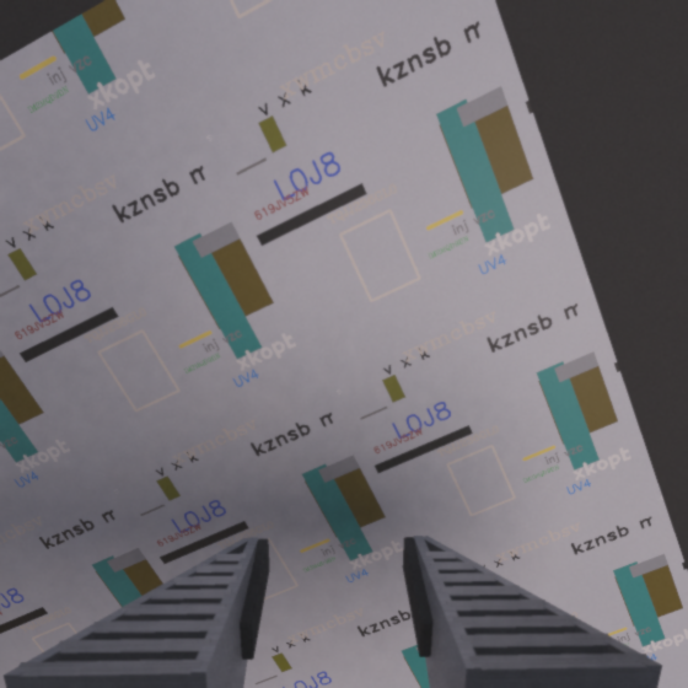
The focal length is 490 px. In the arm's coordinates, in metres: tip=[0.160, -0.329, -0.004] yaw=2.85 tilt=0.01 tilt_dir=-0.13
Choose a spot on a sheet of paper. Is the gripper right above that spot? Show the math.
Sheet of paper: pixel (305, 334)
Spot straight below the gripper: (336, 498)
Gap right in the picture ≈ -0.008 m
Gap up in the picture ≈ 0.047 m
Picture right, in the arm's axes = (cos(yaw), sin(yaw)) = (cos(2.85), sin(2.85)) = (-0.958, 0.287)
Picture up, in the arm's axes = (-sin(yaw), cos(yaw)) = (-0.287, -0.958)
Move = gap right × picture right + gap up × picture up = -0.008 × (-0.958, 0.287) + 0.047 × (-0.287, -0.958) = (-0.006, -0.047) m
Target = tip + move = (0.160, -0.329) + (-0.006, -0.047) = (0.154, -0.376) m
Distance to move = √((-0.006)² + (-0.047)²) = 0.047 m
Lined up (within 0.02 m)? 0.047 ≥ 0.02, so no
